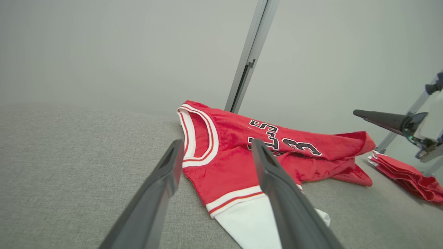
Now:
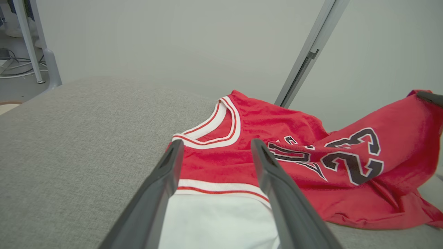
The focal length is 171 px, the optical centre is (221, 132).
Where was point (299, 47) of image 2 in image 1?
[237, 58]
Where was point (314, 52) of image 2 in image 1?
[251, 62]
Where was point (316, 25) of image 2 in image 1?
[249, 37]
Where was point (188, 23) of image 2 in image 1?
[122, 39]
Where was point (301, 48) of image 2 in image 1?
[239, 59]
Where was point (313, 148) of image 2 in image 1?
moved
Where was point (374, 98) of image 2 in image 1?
[308, 98]
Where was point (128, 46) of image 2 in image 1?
[54, 66]
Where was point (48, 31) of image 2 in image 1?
out of view
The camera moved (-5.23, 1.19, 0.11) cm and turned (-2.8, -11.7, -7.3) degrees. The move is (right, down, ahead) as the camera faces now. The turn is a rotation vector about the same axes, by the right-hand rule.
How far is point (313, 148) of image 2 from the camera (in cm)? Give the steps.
Match in image 1: it moved, so can't triangulate
Depth by eye ≈ 23.4 cm
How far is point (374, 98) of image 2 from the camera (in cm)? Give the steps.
Match in image 1: (308, 98)
Lens distortion: too large to triangulate
Depth by eye ≈ 65.8 cm
